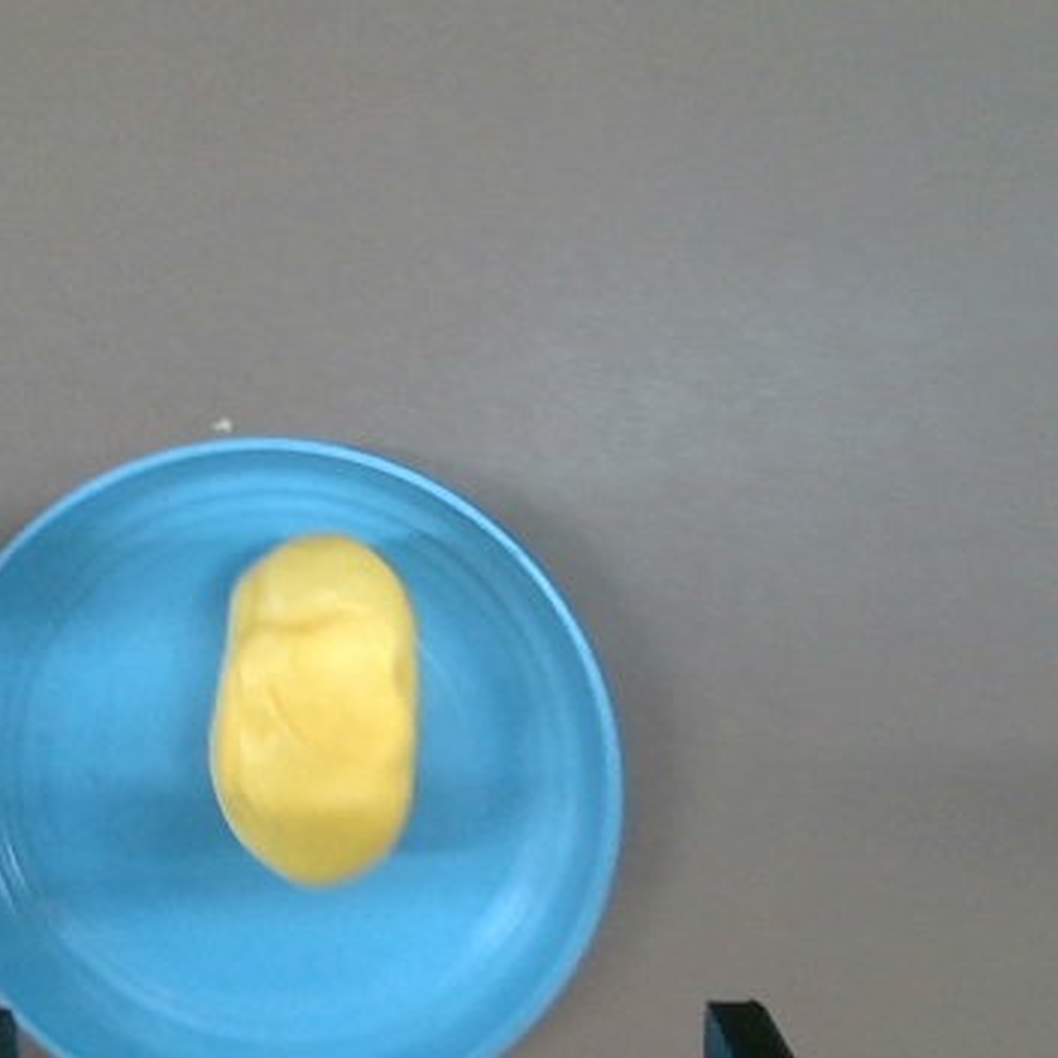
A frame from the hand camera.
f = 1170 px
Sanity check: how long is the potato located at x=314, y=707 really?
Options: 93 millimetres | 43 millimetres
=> 93 millimetres
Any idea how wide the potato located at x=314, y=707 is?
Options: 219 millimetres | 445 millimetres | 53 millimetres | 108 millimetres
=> 53 millimetres
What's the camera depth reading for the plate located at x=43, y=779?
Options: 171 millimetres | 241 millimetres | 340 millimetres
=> 340 millimetres
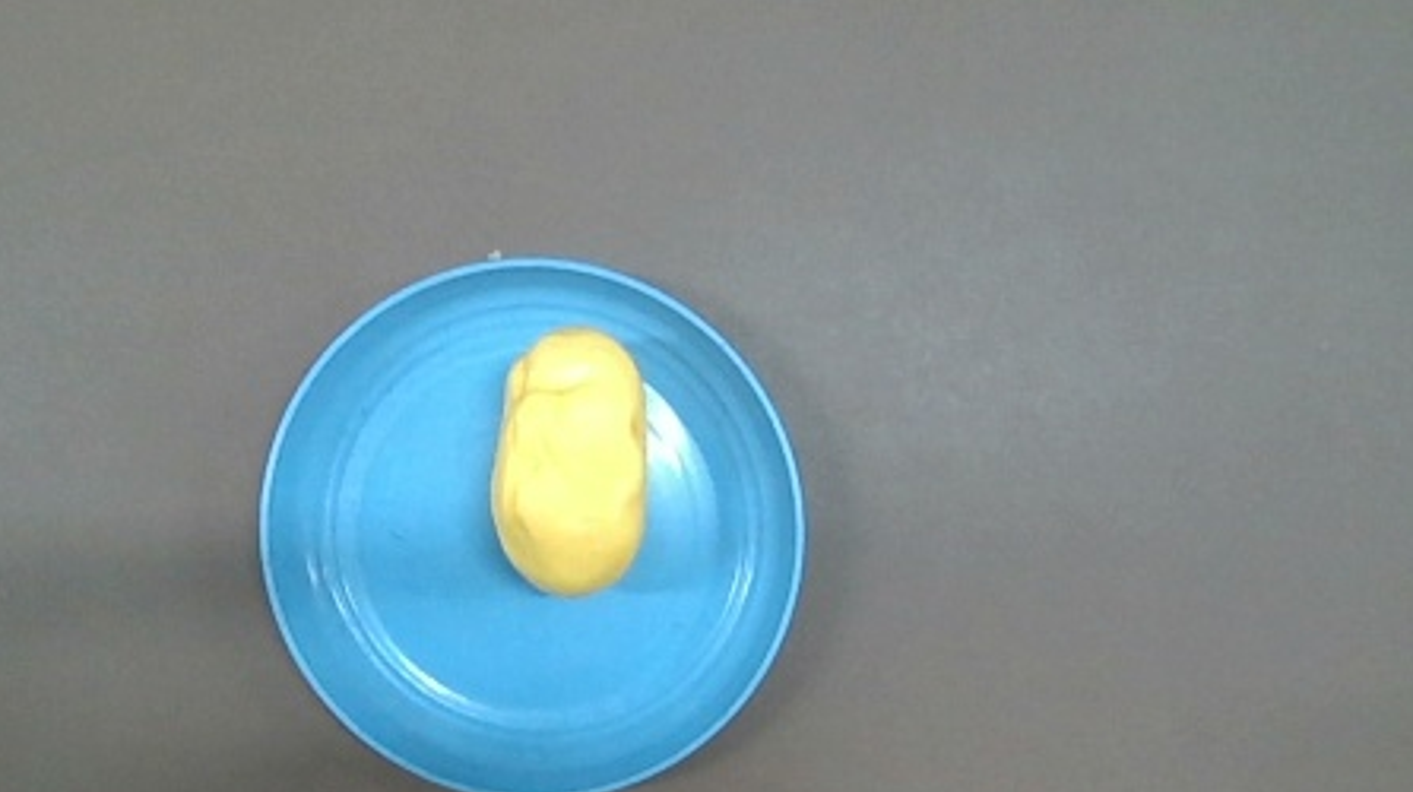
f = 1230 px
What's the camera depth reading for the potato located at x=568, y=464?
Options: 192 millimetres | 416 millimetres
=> 416 millimetres
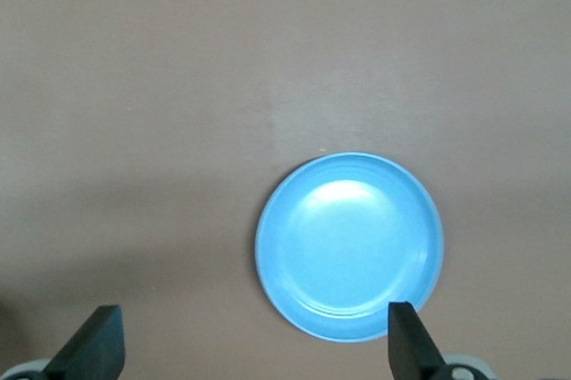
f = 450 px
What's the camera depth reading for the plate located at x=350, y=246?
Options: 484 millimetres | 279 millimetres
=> 484 millimetres
